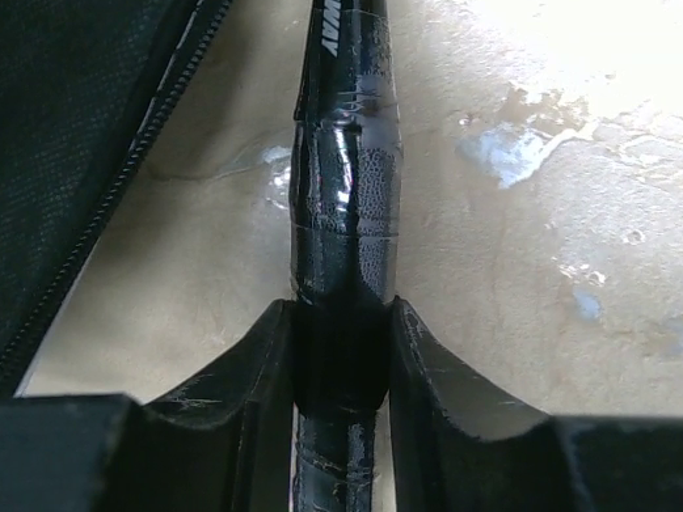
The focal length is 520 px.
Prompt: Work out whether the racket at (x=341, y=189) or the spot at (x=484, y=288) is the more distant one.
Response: spot at (x=484, y=288)

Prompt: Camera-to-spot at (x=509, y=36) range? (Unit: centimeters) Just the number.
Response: 12.4

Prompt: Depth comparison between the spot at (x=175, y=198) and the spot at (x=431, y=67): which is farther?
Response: spot at (x=175, y=198)

